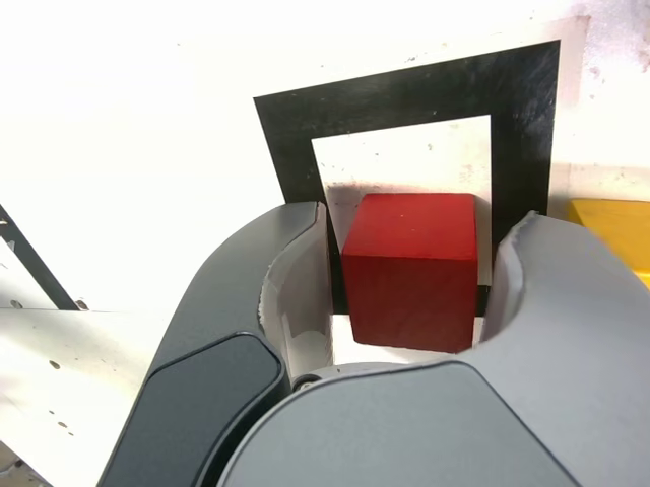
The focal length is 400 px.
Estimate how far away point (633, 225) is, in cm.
11.3
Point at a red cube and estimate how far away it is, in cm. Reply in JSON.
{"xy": [411, 268], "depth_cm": 11.4}
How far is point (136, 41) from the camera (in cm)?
14.2
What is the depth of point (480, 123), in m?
0.127
